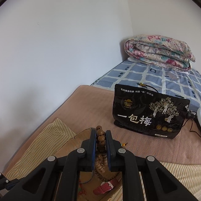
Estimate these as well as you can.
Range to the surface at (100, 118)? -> 37.4 cm
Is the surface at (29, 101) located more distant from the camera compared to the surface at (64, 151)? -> Yep
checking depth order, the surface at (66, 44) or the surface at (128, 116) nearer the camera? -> The surface at (128, 116)
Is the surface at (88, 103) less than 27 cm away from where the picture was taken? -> Nope
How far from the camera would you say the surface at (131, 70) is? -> 74.5 cm
